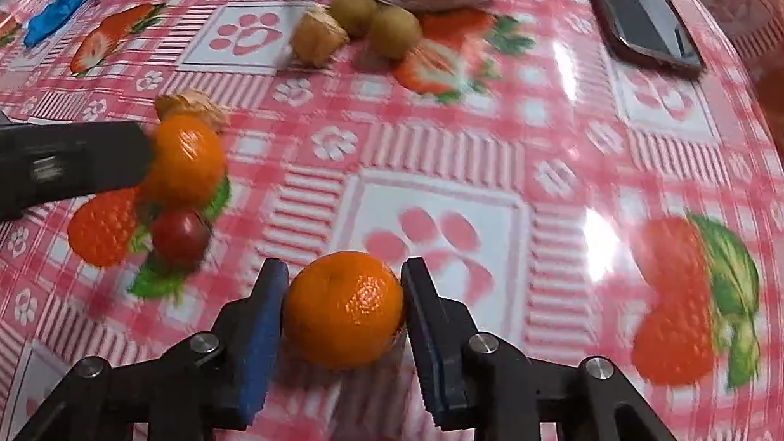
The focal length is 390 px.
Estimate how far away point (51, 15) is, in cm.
29.4
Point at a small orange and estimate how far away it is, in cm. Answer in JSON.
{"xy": [345, 302], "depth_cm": 9.5}
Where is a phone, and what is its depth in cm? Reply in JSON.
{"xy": [644, 30], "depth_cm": 18.2}
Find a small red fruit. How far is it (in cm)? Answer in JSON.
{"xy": [179, 233], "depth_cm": 13.0}
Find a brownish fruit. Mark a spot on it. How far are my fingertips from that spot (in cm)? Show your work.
Where the fingertips would meet: pixel (347, 275), depth ≈ 12.9 cm
Brownish fruit: pixel (394, 33), depth ≈ 18.1 cm
Ahead = object depth - fingertip depth = 18.1 - 12.9 = 5.2 cm
Right of the fingertips ≈ 2.3 cm
Down from the fingertips ≈ -10.1 cm
Straight-line distance = √(ahead² + right² + down²) = √(5.2² + 2.3² + (-10.1)²) = 11.6 cm
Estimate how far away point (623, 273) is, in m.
0.118
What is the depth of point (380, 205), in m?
0.148
